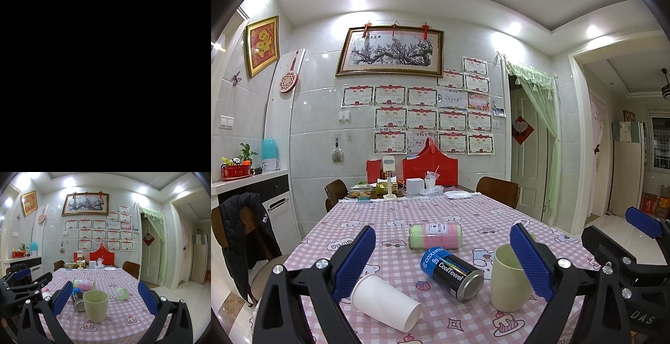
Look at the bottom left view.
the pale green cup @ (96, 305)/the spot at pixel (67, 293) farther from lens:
the pale green cup @ (96, 305)
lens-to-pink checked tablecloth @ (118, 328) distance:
19.2 cm
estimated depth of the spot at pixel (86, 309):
21.5 cm
